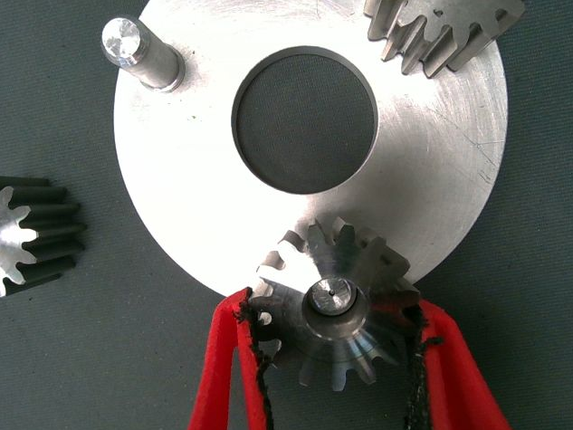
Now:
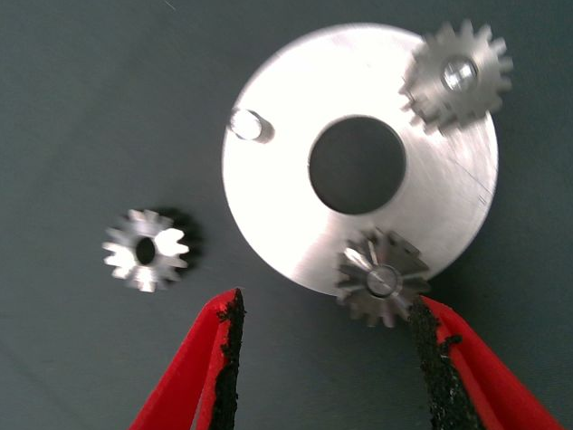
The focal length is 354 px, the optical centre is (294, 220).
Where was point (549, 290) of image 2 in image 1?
[572, 306]
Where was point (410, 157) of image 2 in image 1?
[382, 110]
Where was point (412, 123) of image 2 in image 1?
[384, 59]
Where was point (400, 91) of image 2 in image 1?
[367, 10]
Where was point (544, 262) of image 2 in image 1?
[566, 267]
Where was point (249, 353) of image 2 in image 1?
[152, 390]
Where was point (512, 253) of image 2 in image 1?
[522, 255]
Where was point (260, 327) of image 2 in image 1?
[167, 353]
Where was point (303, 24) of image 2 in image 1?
out of view
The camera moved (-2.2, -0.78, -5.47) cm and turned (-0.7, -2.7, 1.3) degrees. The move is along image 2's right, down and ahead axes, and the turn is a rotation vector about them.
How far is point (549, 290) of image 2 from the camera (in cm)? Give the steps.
Match in image 1: (572, 306)
Lens distortion: small
Corrected for the turn = (572, 306) rotated by (0.7, 2.7, -1.3) degrees = (601, 298)
Parallax in x = 601 − 549 = 52 px
Pixels from centre = 601 − 294 = 307 px
Depth = (focal length × move right − pixels from centre × move ahead) ÷ parallax = (354 × (-2.2) − 307 × (-5.47)) ÷ 52 = (-778.8 − (-1679.29)) ÷ 52 = 900.49 ÷ 52 = 17.3 cm
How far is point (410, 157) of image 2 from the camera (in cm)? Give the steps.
Match in image 1: (382, 110)
Lens distortion: small
Corrected for the turn = (382, 110) rotated by (0.7, 2.7, -1.3) degrees = (398, 102)
Parallax in y = 102 − 157 = -55 px
Pixels from centre = 102 − 220 = -118 px
Depth = (focal length × move down − pixels from centre × move ahead) ÷ parallax = (354 × (-0.78) − (-118) × (-5.47)) ÷ (-55) = (-276.12 − 645.46) ÷ (-55) = -921.58 ÷ (-55) = 16.8 cm
